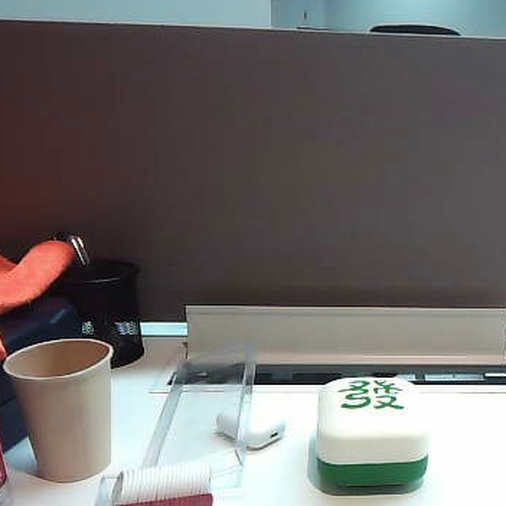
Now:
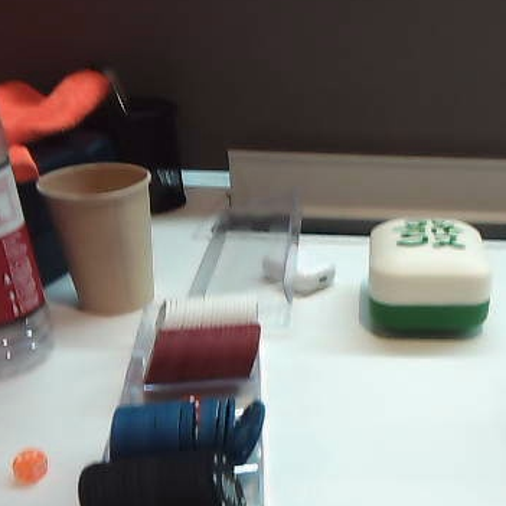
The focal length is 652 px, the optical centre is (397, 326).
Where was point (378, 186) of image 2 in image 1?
[327, 334]
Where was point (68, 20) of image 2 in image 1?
[37, 193]
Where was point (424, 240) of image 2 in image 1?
[367, 401]
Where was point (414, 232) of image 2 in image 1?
[358, 393]
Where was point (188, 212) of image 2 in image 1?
[146, 363]
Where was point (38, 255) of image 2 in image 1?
[1, 427]
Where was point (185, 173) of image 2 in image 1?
[143, 325]
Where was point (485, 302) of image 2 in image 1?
[423, 458]
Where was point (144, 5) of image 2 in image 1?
[110, 180]
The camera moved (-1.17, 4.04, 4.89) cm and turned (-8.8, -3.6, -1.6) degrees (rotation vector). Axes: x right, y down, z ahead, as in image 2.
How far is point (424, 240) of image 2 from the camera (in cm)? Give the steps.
Match in image 1: (367, 401)
Lens distortion: small
Corrected for the turn = (367, 401) rotated by (8.8, 3.6, 1.6) degrees = (407, 300)
Shift in y = 300 − 240 = 60 px
Pixels from centre = 300 − 326 = -26 px
Depth = (focal length × move down − pixels from centre × move ahead) / shift = (652 × 4.04 − (-26) × 4.89) / 60 = (2634.08 − (-127.14)) / 60 = 2761.22 / 60 = 46.0 cm
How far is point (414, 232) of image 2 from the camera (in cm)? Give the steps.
Match in image 1: (358, 393)
Lens distortion: small
Corrected for the turn = (358, 393) rotated by (8.8, 3.6, 1.6) degrees = (399, 292)
Shift in y = 292 − 232 = 60 px
Pixels from centre = 292 − 326 = -34 px
Depth = (focal length × move down − pixels from centre × move ahead) / shift = (652 × 4.04 − (-34) × 4.89) / 60 = (2634.08 − (-166.26)) / 60 = 2800.34 / 60 = 46.7 cm
